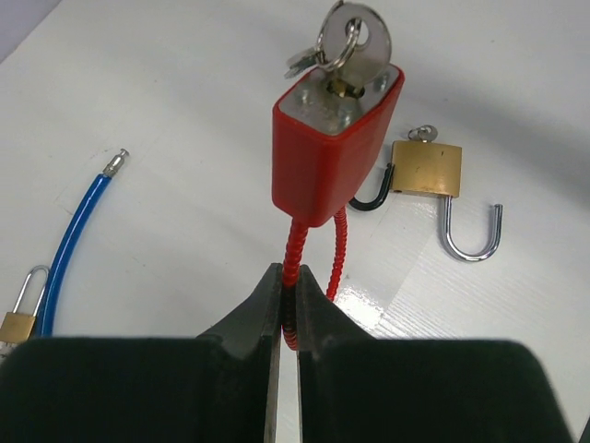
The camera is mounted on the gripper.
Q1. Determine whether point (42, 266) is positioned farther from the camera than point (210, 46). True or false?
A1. False.

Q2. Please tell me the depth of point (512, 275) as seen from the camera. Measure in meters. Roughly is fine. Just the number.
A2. 0.34

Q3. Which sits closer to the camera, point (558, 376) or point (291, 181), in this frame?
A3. point (291, 181)

